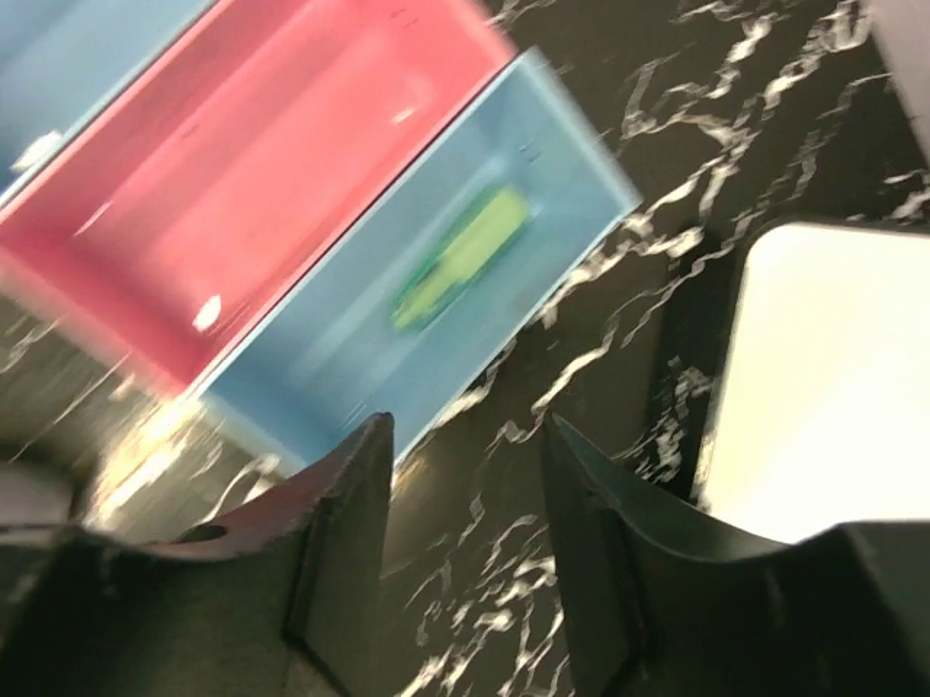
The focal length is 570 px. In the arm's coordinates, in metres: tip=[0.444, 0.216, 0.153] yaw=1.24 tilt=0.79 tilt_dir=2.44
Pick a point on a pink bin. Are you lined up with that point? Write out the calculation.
Pink bin: pixel (172, 224)
Going straight down, the gripper lands at: (372, 356)
Offset right in the picture ≈ -0.084 m
Offset up in the picture ≈ 0.062 m
Picture right, in the arm's axes = (cos(yaw), sin(yaw)) = (cos(1.24), sin(1.24)) = (0.325, 0.946)
Picture up, in the arm's axes = (-sin(yaw), cos(yaw)) = (-0.946, 0.325)
Move = offset right × picture right + offset up × picture up = -0.084 × (0.325, 0.946) + 0.062 × (-0.946, 0.325) = (-0.086, -0.059) m
Target = tip + move = (0.444, 0.216) + (-0.086, -0.059) = (0.358, 0.157) m
Length of the move = √((-0.086)² + (-0.059)²) = 0.104 m
Lined up (within 0.02 m)? 0.104 ≥ 0.02, so no
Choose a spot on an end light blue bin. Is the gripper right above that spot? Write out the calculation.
End light blue bin: pixel (327, 362)
Going straight down, the gripper lands at: (372, 356)
Offset right in the picture ≈ -0.021 m
Offset up in the picture ≈ -0.002 m
Picture right, in the arm's axes = (cos(yaw), sin(yaw)) = (cos(1.24), sin(1.24)) = (0.325, 0.946)
Picture up, in the arm's axes = (-sin(yaw), cos(yaw)) = (-0.946, 0.325)
Move = offset right × picture right + offset up × picture up = -0.021 × (0.325, 0.946) + (-0.002) × (-0.946, 0.325) = (-0.005, -0.021) m
Target = tip + move = (0.444, 0.216) + (-0.005, -0.021) = (0.439, 0.195) m
Length of the move = √((-0.005)² + (-0.021)²) = 0.022 m
Lined up (within 0.02 m)? 0.022 ≥ 0.02, so no
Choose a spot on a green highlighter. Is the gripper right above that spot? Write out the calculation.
Green highlighter: pixel (496, 218)
Going straight down, the gripper lands at: (372, 356)
Offset right in the picture ≈ 0.057 m
Offset up in the picture ≈ 0.065 m
Picture right, in the arm's axes = (cos(yaw), sin(yaw)) = (cos(1.24), sin(1.24)) = (0.325, 0.946)
Picture up, in the arm's axes = (-sin(yaw), cos(yaw)) = (-0.946, 0.325)
Move = offset right × picture right + offset up × picture up = 0.057 × (0.325, 0.946) + 0.065 × (-0.946, 0.325) = (-0.043, 0.075) m
Target = tip + move = (0.444, 0.216) + (-0.043, 0.075) = (0.401, 0.291) m
Length of the move = √((-0.043)² + 0.075²) = 0.086 m
Lined up (within 0.02 m)? 0.086 ≥ 0.02, so no
